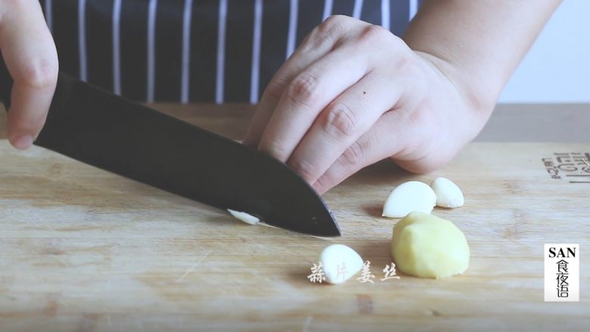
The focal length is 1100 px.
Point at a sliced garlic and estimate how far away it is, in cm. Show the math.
Pixel: (409, 200)
Edges: (383, 208), (433, 192)
Size in pixels = sqrt((433 - 383)^2 + (208 - 192)^2) = 52 px
Actual size: about 2.5 cm
Distance = focal length * actual size / size in pixels = 1100 * 2.5 / 52 = 52.9 cm
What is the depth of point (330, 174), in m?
0.517
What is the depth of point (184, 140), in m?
0.507
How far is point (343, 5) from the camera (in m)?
0.644
